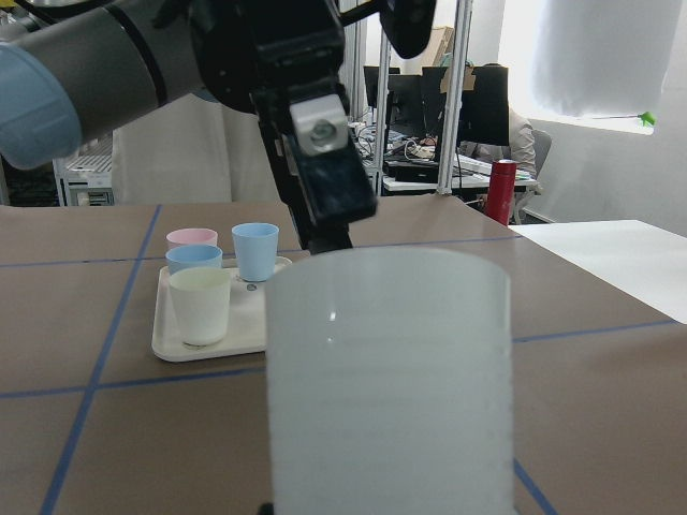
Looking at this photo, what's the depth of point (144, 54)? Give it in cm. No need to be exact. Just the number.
28

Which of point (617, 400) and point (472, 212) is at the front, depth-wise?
point (617, 400)

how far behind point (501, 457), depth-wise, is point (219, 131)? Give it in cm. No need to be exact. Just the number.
166

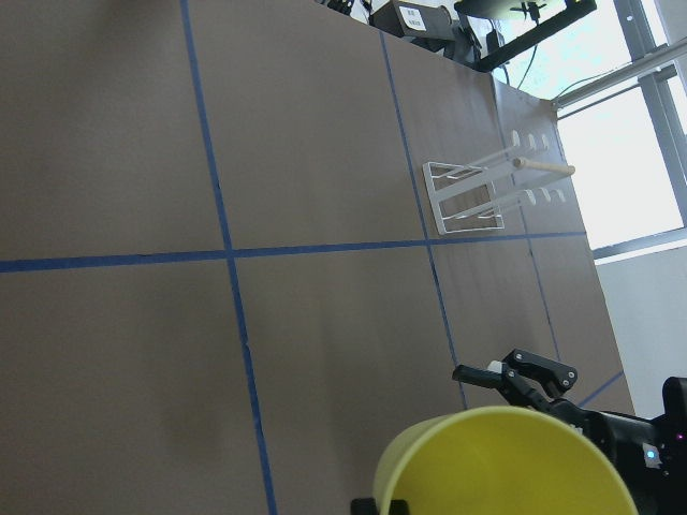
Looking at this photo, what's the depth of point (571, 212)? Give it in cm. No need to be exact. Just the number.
138

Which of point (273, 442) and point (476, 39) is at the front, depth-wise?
point (273, 442)

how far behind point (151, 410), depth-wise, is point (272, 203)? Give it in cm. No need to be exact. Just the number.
16

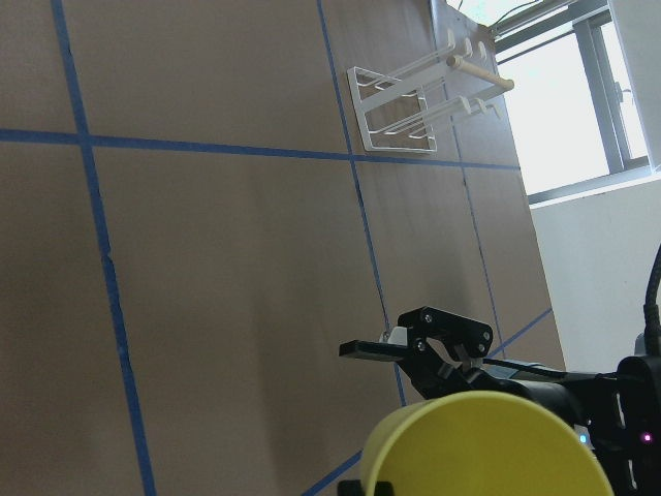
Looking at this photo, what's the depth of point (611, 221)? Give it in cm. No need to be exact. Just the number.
219

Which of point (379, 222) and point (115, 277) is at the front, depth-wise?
point (115, 277)

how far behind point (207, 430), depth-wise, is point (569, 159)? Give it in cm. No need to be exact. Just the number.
208

